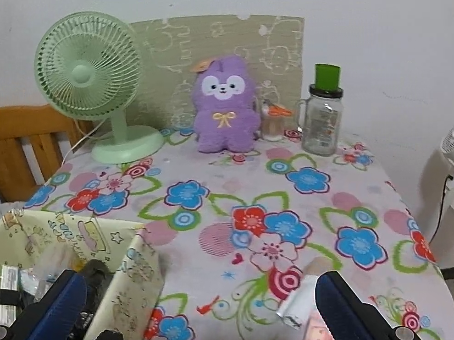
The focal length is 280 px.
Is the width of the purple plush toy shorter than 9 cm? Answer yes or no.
No.
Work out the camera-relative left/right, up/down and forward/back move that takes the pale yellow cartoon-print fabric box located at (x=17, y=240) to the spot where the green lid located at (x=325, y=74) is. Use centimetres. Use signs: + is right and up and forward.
47.4, 28.7, 16.5
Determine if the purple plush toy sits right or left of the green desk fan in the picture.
right
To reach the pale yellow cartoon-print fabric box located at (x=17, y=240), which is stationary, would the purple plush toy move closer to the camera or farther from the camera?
closer
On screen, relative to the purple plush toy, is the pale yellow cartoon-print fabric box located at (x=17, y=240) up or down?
down
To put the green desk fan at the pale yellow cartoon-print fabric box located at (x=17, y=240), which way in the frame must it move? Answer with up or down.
down
